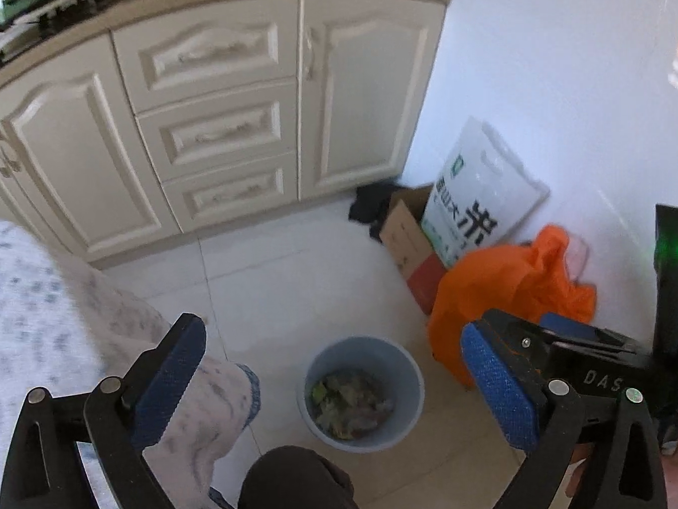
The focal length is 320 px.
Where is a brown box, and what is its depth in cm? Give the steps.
Pixel: (406, 236)
Endpoints: (402, 189), (421, 308)
Size in pixels = √((421 − 402)² + (308 − 189)²) = 121 px
Actual size ≈ 37.6 cm
Depth = focal length × actual size ÷ size in pixels = 320 × 37.6 ÷ 121 = 99.4 cm
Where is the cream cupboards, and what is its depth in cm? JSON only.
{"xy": [211, 121], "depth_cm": 71.2}
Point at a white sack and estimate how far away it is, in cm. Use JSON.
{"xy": [477, 191], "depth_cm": 69.0}
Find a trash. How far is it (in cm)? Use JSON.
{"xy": [351, 402], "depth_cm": 70.8}
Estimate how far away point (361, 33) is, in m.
0.68
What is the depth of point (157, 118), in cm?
63.2
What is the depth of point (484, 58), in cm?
64.2
